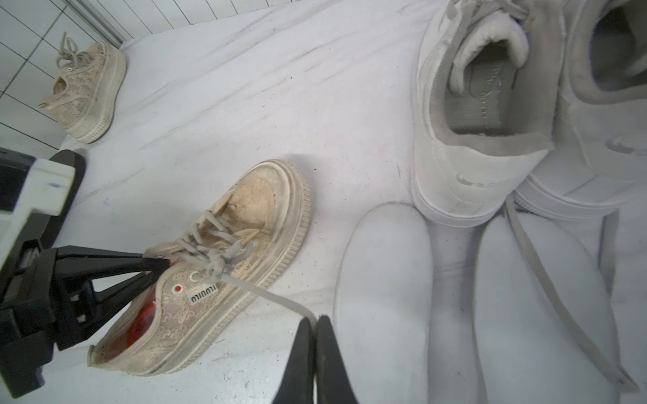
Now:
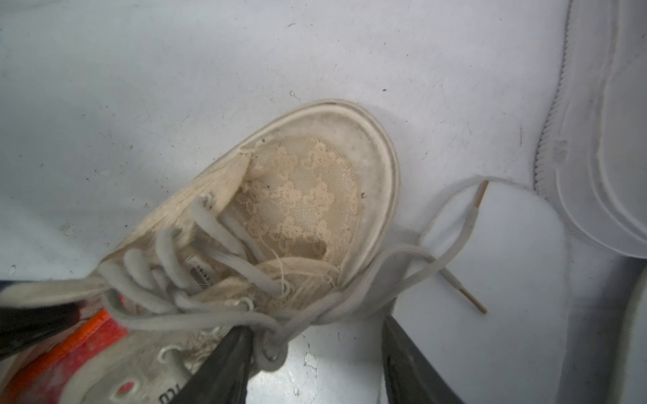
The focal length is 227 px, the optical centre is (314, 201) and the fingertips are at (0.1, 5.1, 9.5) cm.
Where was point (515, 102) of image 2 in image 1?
[391, 152]
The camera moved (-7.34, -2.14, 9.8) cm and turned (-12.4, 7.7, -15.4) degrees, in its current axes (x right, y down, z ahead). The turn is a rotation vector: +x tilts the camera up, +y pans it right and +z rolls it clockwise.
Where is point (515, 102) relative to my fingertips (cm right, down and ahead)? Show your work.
Same point in image 1: (391, 152)
Lens distortion: small
Without the rotation = (391, 152) rotated by (12.4, -7.7, 15.4) degrees = (379, 120)
Disparity in x = 379 - 515 = -136 px
Pixels from centre = 379 - 314 = 65 px
Depth = (focal length * move right - pixels from centre * move ahead) / disparity = (227 * (-7.34) - 65 * 9.8) / (-136) = (-1666.18 - 637) / (-136) = -2303.18 / (-136) = 16.9 cm
Right of the camera ~ 15.0 cm
Down from the camera ~ -7.0 cm
From the fingertips = (right, down, depth) - fingertips = (15.0, -7.0, 16.9) - (0.1, 5.1, 9.5) = (14.9, -12.1, 7.4) cm
Would the fingertips close on that exact spot? no
